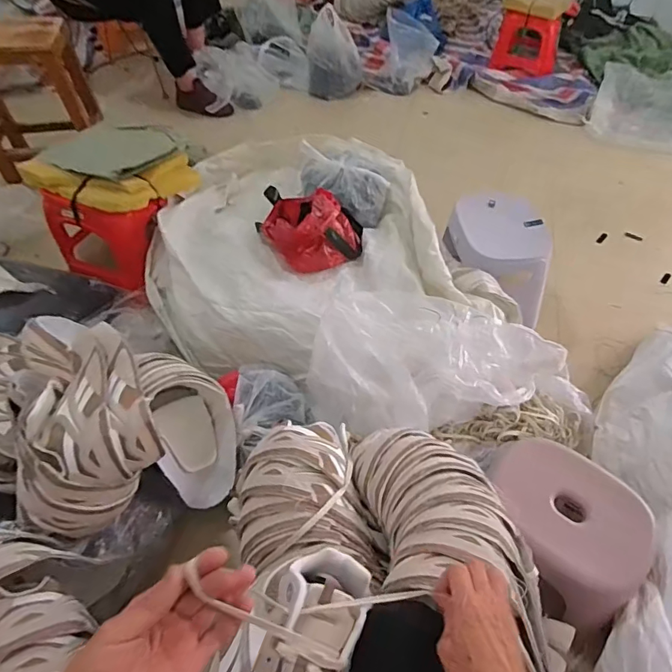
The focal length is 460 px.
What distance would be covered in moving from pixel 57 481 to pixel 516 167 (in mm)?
2046

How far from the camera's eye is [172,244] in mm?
1150

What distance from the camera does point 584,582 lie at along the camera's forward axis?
649 mm

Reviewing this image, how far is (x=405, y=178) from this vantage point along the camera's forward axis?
51.37 inches

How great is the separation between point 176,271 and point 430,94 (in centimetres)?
171.4

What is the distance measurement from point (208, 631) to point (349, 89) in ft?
7.603

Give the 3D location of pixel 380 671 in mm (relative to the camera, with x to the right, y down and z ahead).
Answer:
(77, 560, 711)

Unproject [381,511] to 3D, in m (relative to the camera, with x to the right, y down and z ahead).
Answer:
(0.068, 0.248, 0.617)

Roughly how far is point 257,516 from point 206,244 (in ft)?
2.472

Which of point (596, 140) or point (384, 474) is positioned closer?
point (384, 474)

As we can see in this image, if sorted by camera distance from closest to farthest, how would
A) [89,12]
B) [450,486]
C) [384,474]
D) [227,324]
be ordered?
[450,486] → [384,474] → [227,324] → [89,12]

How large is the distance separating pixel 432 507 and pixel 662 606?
1.445 feet

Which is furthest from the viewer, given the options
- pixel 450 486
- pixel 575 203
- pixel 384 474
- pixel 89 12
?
pixel 89 12

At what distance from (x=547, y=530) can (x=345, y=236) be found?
0.783 meters

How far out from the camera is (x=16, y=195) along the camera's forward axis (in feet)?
4.814

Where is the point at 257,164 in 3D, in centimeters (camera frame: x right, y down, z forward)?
(-24.4, -56.5, 163.3)

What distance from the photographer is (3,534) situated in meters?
0.652

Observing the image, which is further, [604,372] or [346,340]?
[604,372]

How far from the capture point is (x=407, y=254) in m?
1.148

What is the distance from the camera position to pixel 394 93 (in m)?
2.254

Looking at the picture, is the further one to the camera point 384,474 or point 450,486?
point 384,474

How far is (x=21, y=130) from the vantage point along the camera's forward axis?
1.891 metres

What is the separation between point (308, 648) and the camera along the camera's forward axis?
1.265ft
